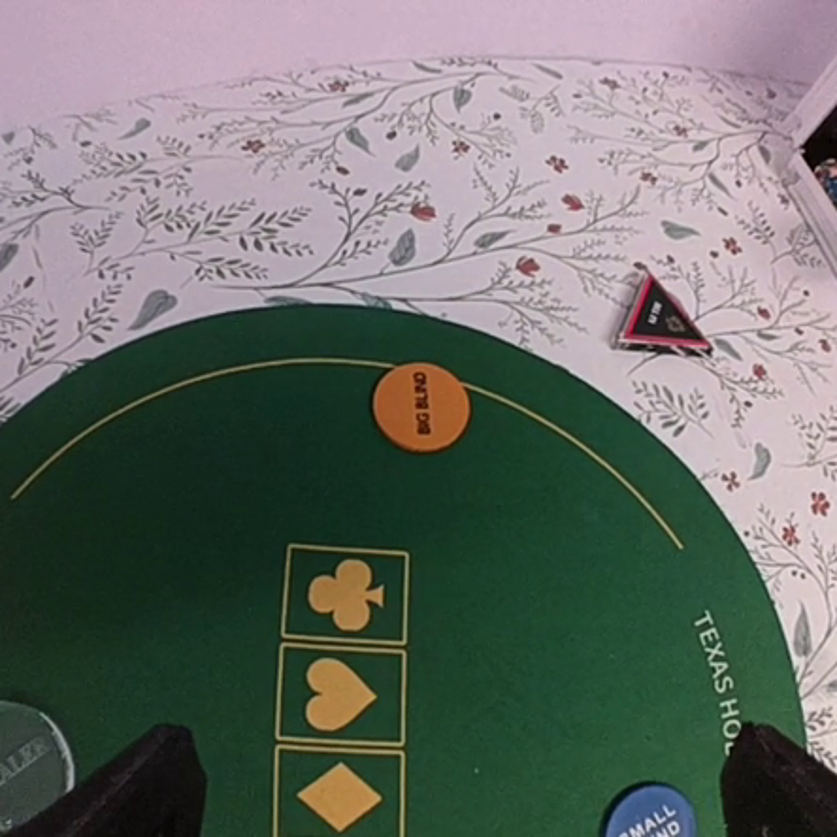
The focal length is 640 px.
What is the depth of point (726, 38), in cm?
51.7
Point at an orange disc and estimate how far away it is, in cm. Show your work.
Position in the image: (423, 406)
Opposite edges: (374, 408), (470, 408)
Size in pixels = 470 - 374 = 96 px
Real size ~ 4.9 cm
Distance = focal length * real size / size in pixels = 640 * 4.9 / 96 = 32.7 cm
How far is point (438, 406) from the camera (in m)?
0.32
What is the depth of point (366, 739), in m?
0.25
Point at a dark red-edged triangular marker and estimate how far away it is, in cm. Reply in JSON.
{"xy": [658, 325], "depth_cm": 36.9}
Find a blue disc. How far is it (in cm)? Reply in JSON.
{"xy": [649, 824], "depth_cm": 25.4}
